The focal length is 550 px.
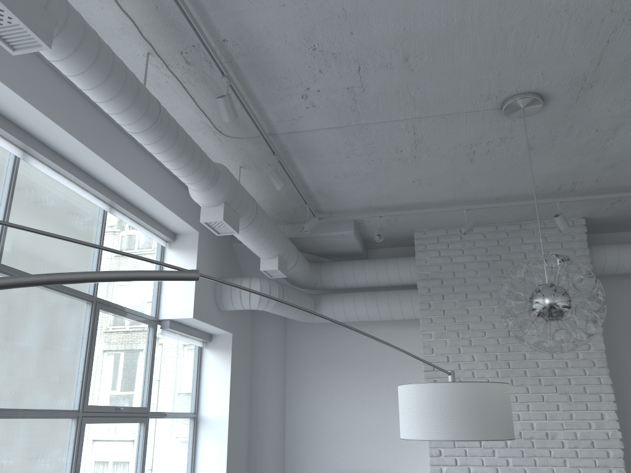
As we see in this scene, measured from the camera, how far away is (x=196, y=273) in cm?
144

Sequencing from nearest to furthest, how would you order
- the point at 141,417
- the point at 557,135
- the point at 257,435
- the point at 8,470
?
1. the point at 557,135
2. the point at 141,417
3. the point at 257,435
4. the point at 8,470

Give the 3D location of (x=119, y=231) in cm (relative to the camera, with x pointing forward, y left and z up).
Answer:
(3576, 1284, 34)

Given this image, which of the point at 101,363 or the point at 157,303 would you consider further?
the point at 101,363

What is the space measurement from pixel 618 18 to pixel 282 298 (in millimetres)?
3540

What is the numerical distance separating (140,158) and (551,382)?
4.05 metres

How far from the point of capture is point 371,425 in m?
5.79

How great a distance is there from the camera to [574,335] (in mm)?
3102

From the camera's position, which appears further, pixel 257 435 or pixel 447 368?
pixel 257 435

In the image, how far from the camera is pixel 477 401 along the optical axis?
6.42ft

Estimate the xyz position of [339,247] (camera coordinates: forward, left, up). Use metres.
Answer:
(5.87, -0.26, -0.12)

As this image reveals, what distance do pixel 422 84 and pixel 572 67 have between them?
0.83 m

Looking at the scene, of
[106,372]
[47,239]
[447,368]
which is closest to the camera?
[447,368]

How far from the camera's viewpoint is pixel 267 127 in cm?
372

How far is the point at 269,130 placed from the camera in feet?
12.3

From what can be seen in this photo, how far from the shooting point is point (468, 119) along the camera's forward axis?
11.9ft

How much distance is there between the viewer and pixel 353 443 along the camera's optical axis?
227 inches

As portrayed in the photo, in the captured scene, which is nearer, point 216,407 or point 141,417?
point 141,417

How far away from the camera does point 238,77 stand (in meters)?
3.17

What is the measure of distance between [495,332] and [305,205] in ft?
7.25

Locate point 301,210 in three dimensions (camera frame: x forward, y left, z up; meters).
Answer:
(5.20, 0.13, 0.25)

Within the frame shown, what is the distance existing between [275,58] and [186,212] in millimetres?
2028

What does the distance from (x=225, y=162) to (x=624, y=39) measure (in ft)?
8.92
